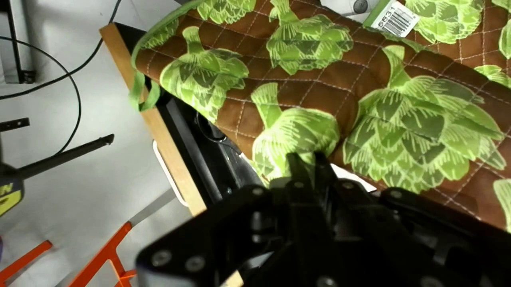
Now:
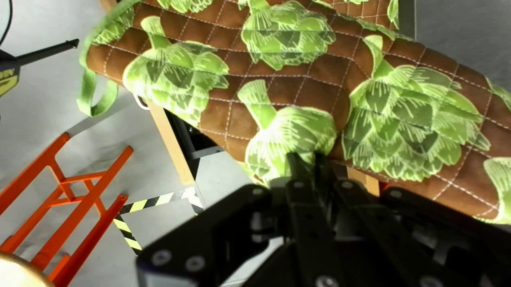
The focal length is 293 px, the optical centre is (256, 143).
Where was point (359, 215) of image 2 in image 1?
on the gripper
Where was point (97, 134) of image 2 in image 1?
[157, 221]
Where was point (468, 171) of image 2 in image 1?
moved
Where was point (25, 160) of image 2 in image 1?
[91, 252]
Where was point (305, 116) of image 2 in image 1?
moved
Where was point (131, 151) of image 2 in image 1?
hidden
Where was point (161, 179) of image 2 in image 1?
hidden
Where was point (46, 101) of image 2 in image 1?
[111, 192]
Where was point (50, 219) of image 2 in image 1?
out of view
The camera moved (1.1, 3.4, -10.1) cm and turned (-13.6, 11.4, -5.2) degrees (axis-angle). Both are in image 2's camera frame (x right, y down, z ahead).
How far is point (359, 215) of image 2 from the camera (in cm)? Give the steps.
Same point in image 1: it moves with the camera, so can't triangulate
Estimated depth ≈ 10.1 cm
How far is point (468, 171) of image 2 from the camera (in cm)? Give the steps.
Same point in image 1: it moved, so can't triangulate
Estimated depth ≈ 16.5 cm
